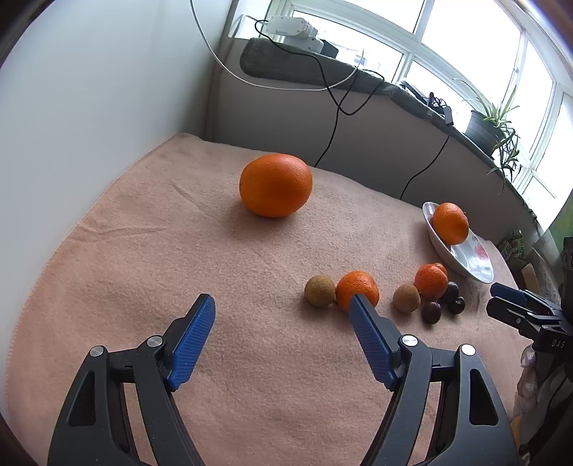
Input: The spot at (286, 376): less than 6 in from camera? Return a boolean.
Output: true
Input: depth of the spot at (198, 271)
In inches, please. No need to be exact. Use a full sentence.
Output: In this image, the depth of the spot at (198, 271) is roughly 6 in.
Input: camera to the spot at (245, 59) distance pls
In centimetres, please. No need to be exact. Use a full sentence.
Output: The spot at (245, 59) appears at a camera distance of 31 cm.
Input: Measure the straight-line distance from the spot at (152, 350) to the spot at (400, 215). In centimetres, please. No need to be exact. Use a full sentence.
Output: In the real scene, the spot at (152, 350) and the spot at (400, 215) are separated by 35 cm, point to point.
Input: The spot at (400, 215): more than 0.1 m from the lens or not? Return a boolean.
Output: true
